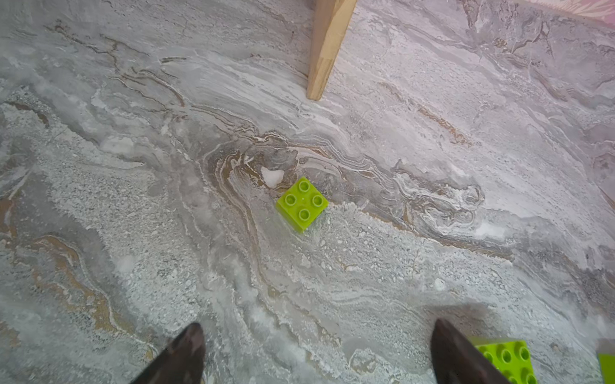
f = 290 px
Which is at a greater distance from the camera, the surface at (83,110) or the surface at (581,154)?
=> The farther one is the surface at (581,154).
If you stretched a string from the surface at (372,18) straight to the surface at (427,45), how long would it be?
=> Straight line: 7.8 centimetres.
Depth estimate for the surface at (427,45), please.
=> Roughly 35.3 centimetres from the viewpoint.
